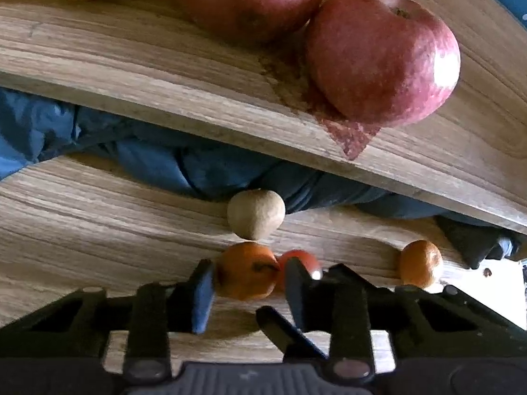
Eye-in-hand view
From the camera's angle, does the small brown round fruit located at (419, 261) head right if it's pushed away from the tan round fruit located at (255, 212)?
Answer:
Yes
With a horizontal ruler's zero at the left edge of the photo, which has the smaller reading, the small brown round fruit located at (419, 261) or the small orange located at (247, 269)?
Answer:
The small orange
